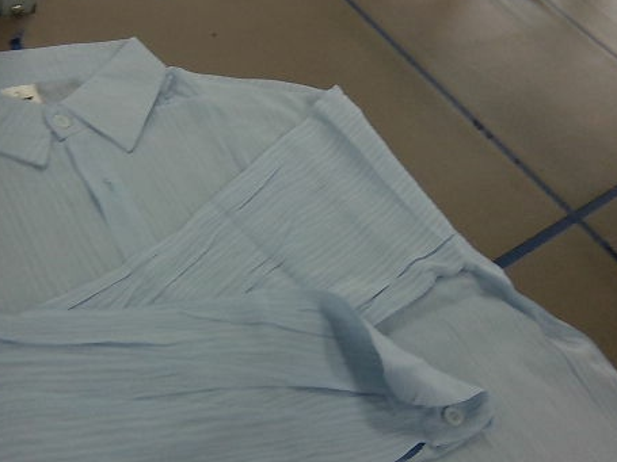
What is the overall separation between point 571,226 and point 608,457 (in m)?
0.195

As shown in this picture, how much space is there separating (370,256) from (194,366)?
0.486 ft

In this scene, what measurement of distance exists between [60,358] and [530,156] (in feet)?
1.426

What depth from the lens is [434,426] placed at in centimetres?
37.4

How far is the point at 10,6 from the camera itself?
17.79 inches

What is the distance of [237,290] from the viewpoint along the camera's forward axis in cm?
38.2

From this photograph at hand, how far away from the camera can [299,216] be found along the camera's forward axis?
1.433ft

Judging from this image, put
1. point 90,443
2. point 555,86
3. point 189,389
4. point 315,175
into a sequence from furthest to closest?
point 555,86 → point 315,175 → point 189,389 → point 90,443

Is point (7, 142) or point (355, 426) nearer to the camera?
point (355, 426)

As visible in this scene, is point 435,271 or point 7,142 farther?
point 435,271

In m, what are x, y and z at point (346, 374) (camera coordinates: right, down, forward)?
(0.022, 0.083, 0.371)

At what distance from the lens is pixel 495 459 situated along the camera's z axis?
0.375 meters

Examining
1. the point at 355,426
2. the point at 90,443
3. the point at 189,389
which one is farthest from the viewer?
the point at 355,426

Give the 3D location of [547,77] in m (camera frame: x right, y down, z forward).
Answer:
(0.250, -0.161, 0.675)

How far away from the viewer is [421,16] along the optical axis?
661mm

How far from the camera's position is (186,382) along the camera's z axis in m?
0.334

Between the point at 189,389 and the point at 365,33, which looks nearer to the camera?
the point at 189,389

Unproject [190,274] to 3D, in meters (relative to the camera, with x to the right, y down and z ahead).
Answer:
(-0.071, 0.026, 0.379)

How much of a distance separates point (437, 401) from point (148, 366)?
0.170 m

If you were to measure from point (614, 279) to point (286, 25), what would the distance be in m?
0.347

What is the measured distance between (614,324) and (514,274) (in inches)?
3.25

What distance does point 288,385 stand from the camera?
1.161 feet

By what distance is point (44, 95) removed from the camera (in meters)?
0.420
